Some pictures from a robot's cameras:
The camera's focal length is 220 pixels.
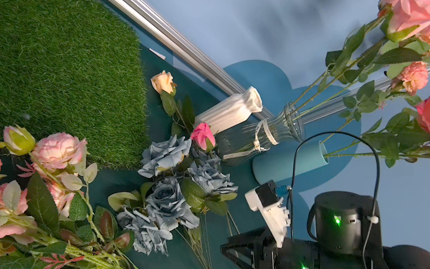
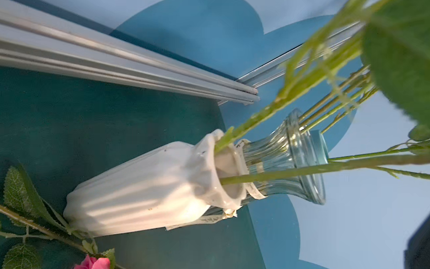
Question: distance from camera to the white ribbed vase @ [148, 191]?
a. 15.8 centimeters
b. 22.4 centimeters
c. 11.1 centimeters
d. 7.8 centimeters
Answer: a

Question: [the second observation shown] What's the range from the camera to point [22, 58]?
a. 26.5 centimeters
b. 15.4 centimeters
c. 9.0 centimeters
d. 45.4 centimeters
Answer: b

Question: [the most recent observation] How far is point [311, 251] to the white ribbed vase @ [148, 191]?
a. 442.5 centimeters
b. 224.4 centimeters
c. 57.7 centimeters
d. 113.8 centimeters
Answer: c

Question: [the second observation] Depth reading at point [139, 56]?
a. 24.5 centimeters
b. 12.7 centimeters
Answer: a

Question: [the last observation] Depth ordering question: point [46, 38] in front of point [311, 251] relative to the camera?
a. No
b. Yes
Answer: b

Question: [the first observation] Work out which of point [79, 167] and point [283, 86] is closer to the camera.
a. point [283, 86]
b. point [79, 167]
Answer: b

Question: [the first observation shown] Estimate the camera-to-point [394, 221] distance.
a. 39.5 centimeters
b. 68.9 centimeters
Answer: b

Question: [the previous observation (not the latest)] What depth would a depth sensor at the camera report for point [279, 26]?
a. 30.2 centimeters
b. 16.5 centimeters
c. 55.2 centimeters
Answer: c

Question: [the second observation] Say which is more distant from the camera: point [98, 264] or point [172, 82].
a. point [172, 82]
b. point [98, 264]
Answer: a

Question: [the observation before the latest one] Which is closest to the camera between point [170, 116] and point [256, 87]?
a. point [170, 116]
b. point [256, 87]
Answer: a

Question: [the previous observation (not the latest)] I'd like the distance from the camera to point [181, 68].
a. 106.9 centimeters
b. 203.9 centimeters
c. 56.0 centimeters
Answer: c

